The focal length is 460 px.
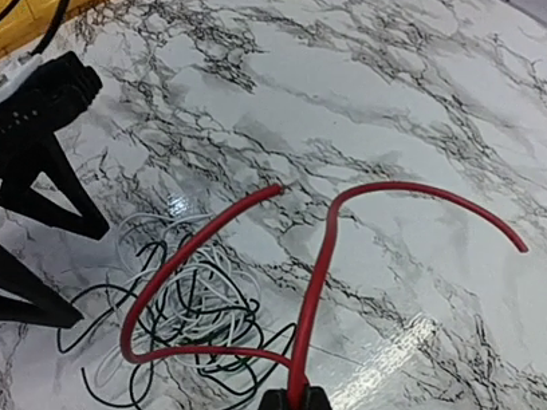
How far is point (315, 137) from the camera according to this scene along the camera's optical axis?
1.174 ft

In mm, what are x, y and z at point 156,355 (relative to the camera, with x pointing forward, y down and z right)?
(263, 91, -70)

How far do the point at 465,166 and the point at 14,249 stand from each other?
1.156 feet

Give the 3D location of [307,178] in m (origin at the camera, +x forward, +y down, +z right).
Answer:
(0.336, -0.019, 0.025)

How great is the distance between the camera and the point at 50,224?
0.270 metres

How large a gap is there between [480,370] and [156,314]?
20.4 centimetres

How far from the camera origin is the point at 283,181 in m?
0.336

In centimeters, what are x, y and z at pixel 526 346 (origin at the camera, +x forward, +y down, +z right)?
(25.3, 9.1, 15.7)

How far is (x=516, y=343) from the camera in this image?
0.255m

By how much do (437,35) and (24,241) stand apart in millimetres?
420

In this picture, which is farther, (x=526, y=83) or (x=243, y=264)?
(x=526, y=83)

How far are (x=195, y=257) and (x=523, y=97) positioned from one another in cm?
31.5

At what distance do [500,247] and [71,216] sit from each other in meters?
0.284

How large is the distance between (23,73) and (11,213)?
0.223m

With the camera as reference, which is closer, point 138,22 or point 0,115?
point 0,115

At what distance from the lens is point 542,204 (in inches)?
12.12

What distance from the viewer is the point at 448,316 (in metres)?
0.270

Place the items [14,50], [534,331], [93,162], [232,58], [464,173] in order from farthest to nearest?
1. [14,50]
2. [232,58]
3. [93,162]
4. [464,173]
5. [534,331]

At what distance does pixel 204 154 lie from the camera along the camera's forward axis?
0.355 meters

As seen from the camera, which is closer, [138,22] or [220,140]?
[220,140]

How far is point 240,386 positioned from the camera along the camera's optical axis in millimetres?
258

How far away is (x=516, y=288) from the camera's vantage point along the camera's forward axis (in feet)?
0.900

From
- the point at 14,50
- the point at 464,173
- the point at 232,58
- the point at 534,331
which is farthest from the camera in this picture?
the point at 14,50
